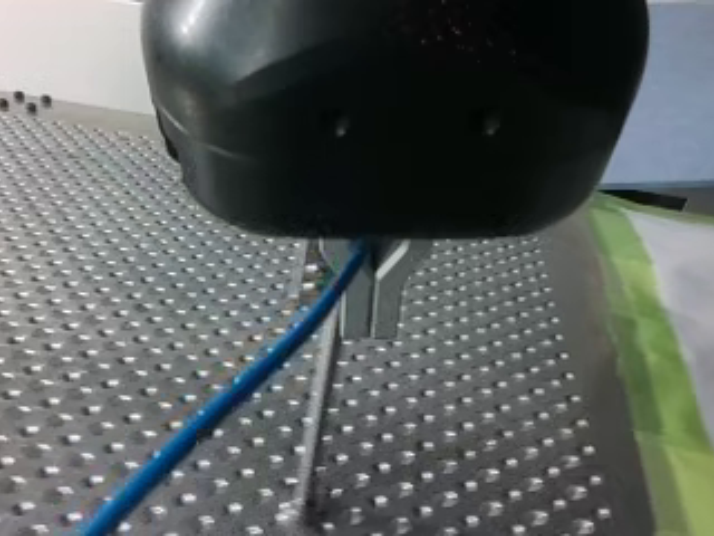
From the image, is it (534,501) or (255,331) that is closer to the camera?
(534,501)

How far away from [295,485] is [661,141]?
0.595 meters

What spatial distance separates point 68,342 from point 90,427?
6.8 cm

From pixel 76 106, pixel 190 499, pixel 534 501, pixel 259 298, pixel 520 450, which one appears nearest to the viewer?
pixel 190 499

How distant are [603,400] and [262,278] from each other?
0.219 metres

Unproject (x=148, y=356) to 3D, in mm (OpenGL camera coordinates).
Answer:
(-113, -48, -360)

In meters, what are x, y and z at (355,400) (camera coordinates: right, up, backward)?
(-0.001, -0.069, -0.349)

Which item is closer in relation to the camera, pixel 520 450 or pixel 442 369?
pixel 520 450

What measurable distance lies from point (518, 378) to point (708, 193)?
1.385ft

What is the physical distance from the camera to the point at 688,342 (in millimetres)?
452

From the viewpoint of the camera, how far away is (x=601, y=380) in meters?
0.398

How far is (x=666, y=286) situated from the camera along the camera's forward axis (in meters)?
0.518

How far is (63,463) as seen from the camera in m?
0.284

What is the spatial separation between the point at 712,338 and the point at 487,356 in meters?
0.172

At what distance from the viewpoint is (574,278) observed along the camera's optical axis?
50.7cm

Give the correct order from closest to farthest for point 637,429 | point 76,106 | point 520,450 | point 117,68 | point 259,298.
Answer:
1. point 520,450
2. point 637,429
3. point 259,298
4. point 76,106
5. point 117,68

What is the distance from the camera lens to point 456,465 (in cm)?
32.0

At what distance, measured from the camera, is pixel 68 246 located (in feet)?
1.451

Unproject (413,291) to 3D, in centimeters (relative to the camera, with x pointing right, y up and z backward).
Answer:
(3.8, -1.6, -45.6)

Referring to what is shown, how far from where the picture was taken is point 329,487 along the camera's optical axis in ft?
0.969

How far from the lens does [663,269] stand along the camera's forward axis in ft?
1.782

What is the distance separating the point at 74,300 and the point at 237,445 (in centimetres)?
15.1

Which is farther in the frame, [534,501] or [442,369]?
[442,369]
